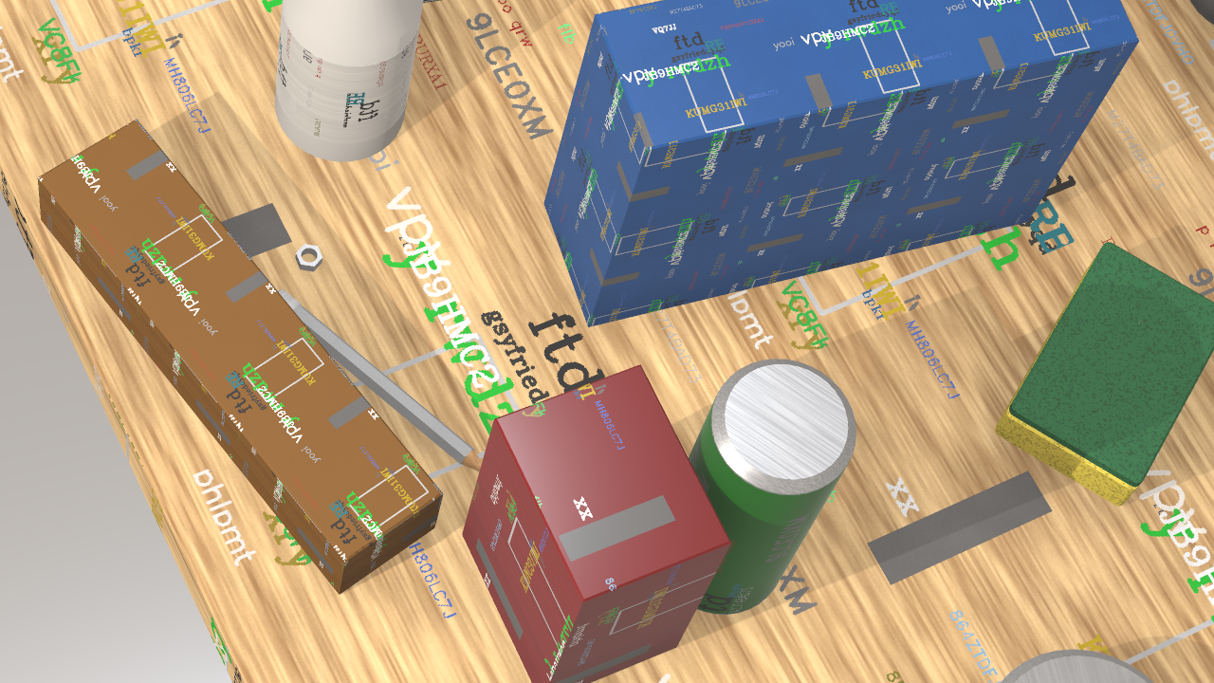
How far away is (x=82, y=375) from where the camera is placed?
1.777 metres

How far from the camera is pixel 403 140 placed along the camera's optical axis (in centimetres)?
114.3

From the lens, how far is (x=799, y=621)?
107.6cm

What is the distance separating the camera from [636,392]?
98.0 cm

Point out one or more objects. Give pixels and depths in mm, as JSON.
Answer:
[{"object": "sponge", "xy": [1112, 375], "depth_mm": 1114}, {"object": "can", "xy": [769, 470], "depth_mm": 954}]

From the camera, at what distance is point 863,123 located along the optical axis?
102.5 centimetres

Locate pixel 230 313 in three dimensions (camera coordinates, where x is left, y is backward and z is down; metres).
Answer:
(0.147, -1.055, -0.011)

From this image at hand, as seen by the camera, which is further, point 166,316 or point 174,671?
point 174,671

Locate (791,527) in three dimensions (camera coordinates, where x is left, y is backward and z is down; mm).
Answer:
(-68, -989, 68)

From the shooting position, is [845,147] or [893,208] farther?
[893,208]

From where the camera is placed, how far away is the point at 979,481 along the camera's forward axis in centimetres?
111.5

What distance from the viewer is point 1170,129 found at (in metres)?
1.204

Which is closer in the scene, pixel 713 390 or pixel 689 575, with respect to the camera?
pixel 689 575

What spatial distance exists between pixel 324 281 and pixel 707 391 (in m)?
0.164

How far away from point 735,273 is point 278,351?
19.5 cm

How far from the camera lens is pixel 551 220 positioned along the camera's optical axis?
113.4 cm

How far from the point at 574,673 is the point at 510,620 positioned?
0.118ft

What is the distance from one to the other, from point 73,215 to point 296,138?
0.360 ft
